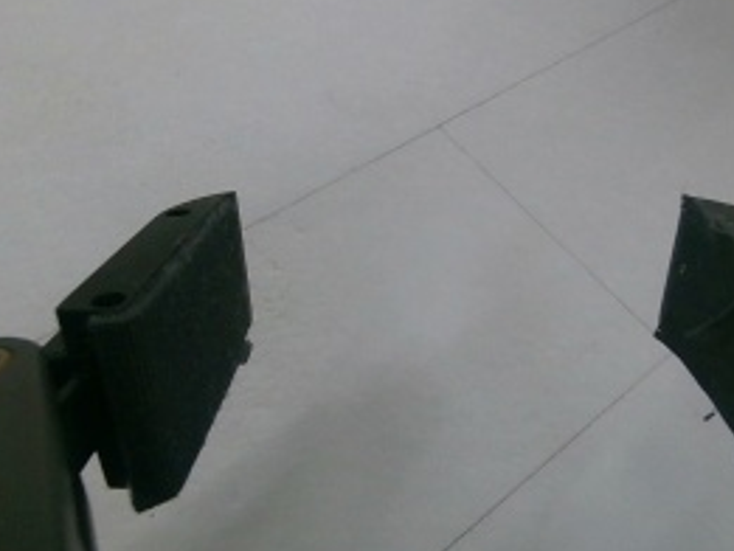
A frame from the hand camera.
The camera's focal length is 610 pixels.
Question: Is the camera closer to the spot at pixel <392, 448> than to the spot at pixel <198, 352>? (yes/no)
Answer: no

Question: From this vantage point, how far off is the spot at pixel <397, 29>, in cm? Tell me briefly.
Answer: The spot at pixel <397, 29> sits 20.8 centimetres from the camera.

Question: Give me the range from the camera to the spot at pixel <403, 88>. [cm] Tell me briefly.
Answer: The depth of the spot at pixel <403, 88> is 19.3 centimetres.

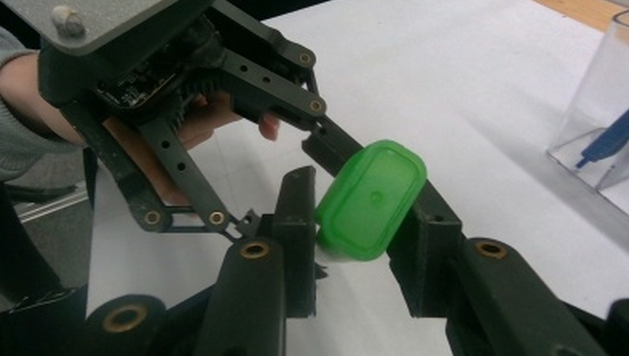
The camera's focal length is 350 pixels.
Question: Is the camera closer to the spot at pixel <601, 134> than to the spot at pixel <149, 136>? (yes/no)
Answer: no

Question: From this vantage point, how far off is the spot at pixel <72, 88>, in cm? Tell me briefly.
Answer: The spot at pixel <72, 88> sits 12.4 centimetres from the camera.

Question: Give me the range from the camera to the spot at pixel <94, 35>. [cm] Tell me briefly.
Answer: The depth of the spot at pixel <94, 35> is 10.6 centimetres.

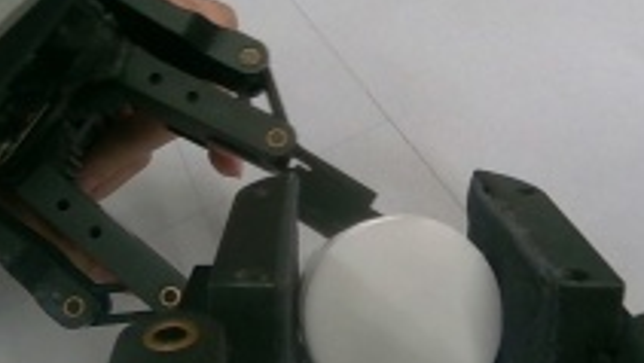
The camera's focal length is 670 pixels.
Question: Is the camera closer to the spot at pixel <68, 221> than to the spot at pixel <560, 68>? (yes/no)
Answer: yes

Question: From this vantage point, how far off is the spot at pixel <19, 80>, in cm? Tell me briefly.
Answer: The spot at pixel <19, 80> sits 15.8 centimetres from the camera.

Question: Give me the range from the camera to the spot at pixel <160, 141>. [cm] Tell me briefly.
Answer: The depth of the spot at pixel <160, 141> is 20.2 centimetres.

